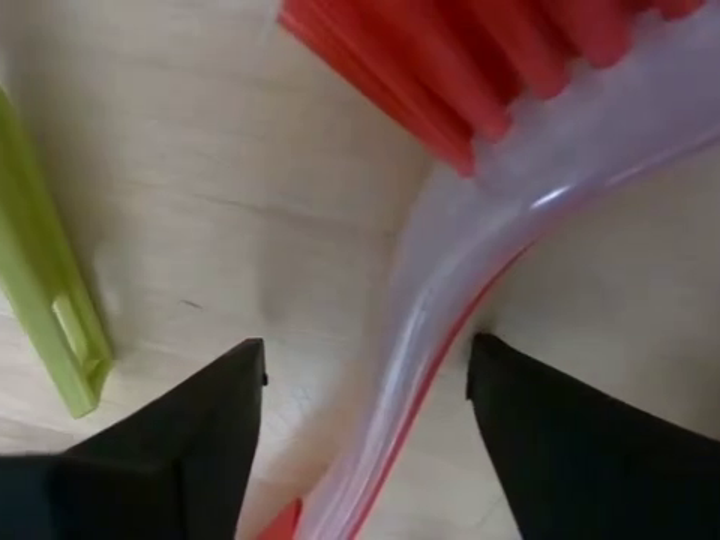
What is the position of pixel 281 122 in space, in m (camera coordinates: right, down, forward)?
(-0.014, -0.027, 0.086)

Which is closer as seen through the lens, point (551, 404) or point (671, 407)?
point (551, 404)

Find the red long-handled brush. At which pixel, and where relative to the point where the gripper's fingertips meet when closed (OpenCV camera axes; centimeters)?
[479,285], offset (2.1, -1.6, -2.1)

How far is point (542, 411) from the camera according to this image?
0.08 m

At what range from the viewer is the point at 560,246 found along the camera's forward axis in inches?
3.77

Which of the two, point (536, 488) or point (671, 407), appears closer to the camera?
point (536, 488)

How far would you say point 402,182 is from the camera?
0.09 metres

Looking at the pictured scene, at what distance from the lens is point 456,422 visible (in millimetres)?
129

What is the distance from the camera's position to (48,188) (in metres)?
0.10

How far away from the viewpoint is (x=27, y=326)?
0.301 ft

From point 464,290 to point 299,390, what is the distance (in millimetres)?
60

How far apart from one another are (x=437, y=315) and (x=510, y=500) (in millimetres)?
36

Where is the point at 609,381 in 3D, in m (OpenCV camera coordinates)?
(0.057, 0.026, 0.115)

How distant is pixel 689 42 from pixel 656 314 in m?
0.06

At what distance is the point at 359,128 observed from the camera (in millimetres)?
85

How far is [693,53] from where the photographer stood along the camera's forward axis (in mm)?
69

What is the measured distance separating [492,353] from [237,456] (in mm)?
52

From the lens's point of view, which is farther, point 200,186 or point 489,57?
point 200,186
